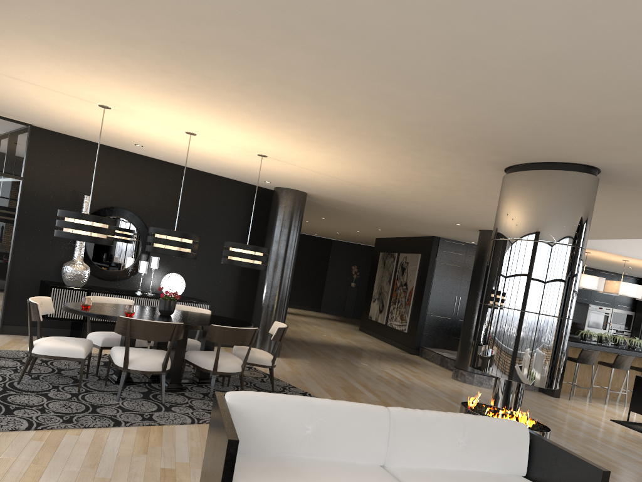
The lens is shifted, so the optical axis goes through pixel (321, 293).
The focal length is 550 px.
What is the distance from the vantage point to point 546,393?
10127mm

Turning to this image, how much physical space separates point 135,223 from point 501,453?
634 cm

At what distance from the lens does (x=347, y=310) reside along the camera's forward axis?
2019cm

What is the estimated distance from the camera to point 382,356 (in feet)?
37.7

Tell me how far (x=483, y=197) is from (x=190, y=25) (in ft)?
14.9

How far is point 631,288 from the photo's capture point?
1052 centimetres

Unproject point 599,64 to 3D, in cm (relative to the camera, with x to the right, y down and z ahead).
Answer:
(135, -111, 267)

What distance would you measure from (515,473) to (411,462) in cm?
72

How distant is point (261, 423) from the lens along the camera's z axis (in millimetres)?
3003

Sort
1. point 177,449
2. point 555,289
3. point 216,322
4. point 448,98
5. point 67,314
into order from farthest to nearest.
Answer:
point 67,314 > point 216,322 > point 555,289 > point 177,449 > point 448,98

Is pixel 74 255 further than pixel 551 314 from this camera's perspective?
Yes

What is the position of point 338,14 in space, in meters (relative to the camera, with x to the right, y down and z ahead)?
(0.08, -1.32, 2.62)

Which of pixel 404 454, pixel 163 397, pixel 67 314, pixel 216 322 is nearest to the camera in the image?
pixel 404 454

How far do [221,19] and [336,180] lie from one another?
447 cm

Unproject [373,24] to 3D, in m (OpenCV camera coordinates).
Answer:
(0.25, -1.29, 2.66)

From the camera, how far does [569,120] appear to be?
3519 millimetres

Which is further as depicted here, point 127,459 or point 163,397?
point 163,397

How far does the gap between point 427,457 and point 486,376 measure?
678 centimetres

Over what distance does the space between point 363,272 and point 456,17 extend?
18.0 m

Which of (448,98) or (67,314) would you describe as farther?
(67,314)

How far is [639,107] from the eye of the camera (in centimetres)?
310

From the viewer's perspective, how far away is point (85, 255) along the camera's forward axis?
770cm

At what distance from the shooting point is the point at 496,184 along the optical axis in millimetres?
5805
